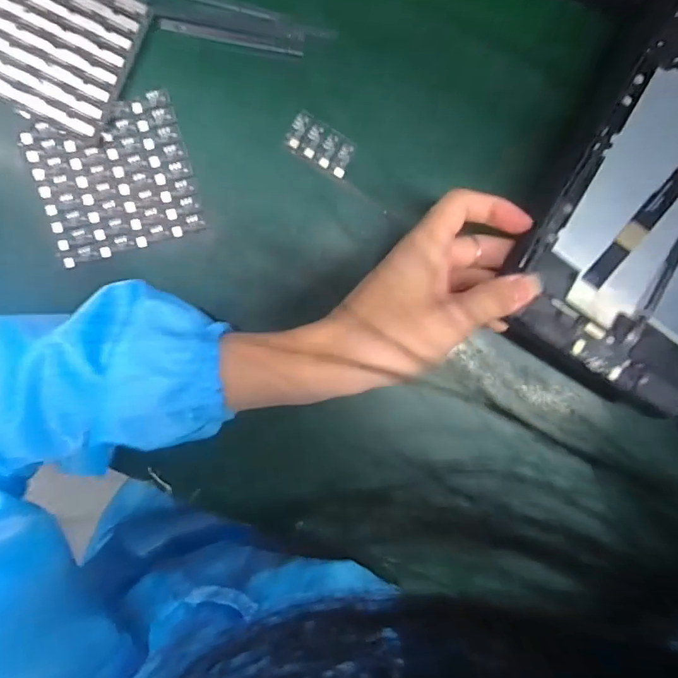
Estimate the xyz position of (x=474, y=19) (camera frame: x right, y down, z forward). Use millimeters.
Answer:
(96, -227, 340)

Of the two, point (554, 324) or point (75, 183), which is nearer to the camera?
point (554, 324)

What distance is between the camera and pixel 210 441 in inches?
14.00

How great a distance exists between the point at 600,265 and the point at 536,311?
0.052 m

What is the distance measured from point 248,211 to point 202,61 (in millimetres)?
102

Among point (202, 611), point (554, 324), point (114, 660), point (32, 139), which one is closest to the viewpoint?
point (114, 660)

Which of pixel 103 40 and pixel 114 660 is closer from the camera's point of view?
pixel 114 660

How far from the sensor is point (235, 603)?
25.8 centimetres

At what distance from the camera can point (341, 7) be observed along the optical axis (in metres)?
0.341

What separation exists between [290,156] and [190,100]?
7.5cm

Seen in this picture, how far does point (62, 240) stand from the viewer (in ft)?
1.067

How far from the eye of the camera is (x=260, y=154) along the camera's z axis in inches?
13.07

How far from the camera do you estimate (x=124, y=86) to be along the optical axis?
0.318 m

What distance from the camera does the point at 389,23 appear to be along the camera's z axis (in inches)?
13.32

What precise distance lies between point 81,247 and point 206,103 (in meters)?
0.130

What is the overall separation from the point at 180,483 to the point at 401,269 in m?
0.223

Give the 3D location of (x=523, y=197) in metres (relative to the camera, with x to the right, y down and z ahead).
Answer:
(0.125, -0.095, 0.325)

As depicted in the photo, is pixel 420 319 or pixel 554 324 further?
pixel 554 324

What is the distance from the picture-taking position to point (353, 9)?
34.1cm

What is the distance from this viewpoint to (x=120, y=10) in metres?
0.311

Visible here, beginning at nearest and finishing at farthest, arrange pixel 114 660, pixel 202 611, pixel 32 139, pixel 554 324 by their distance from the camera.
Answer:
1. pixel 114 660
2. pixel 202 611
3. pixel 554 324
4. pixel 32 139

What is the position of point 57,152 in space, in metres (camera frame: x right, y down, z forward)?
(-0.189, -0.125, 0.321)

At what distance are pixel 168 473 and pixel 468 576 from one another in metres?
0.230
